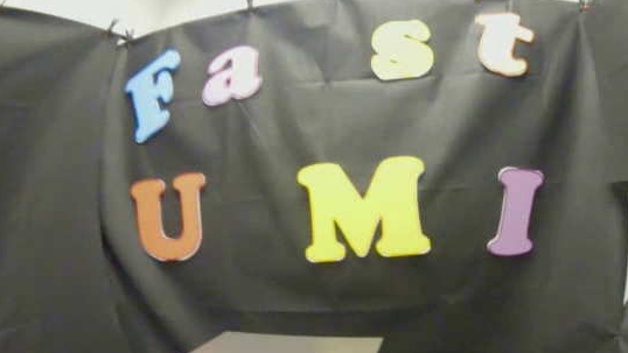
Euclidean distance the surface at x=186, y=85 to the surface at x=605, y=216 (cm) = 139.3
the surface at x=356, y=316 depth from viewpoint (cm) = 100.0
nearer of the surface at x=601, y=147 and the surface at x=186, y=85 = surface at x=601, y=147
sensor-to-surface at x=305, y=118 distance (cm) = 106.9
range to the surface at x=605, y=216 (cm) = 81.2
